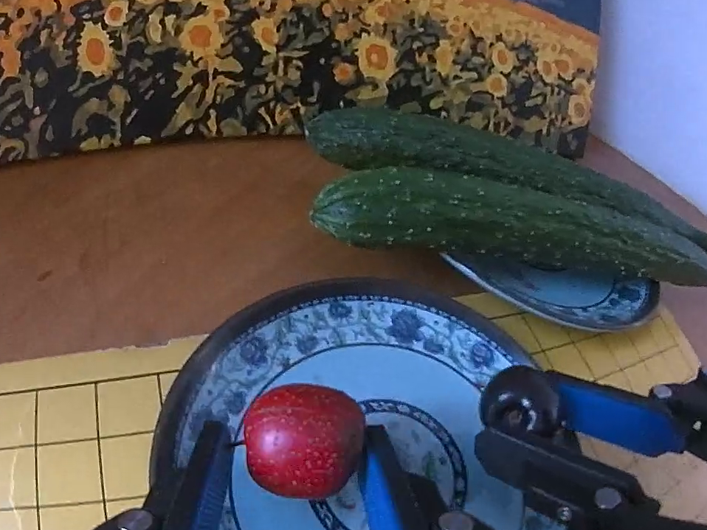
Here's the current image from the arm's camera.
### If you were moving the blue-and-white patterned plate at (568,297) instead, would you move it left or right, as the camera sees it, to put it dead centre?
Left.

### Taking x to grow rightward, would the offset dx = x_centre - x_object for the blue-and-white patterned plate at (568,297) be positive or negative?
Negative.

